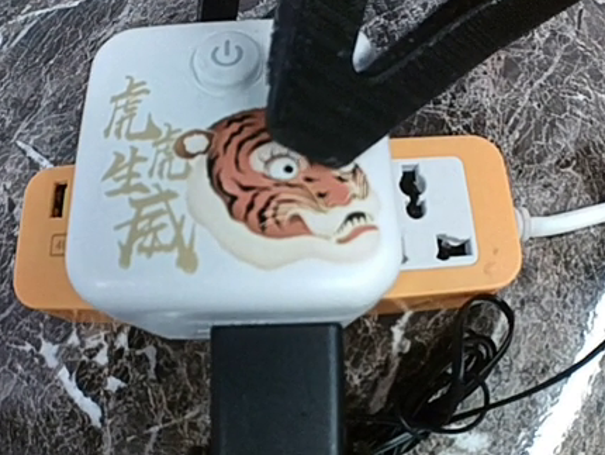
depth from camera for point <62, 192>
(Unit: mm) I'd estimate 146 millimeters.
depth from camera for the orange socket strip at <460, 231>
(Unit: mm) I'd estimate 135 millimeters.
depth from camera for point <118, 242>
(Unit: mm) I'd estimate 71 millimeters.
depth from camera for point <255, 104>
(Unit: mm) I'd estimate 80 millimeters.
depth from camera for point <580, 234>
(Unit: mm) I'd estimate 163 millimeters.
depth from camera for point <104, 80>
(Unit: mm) I'd estimate 81 millimeters.
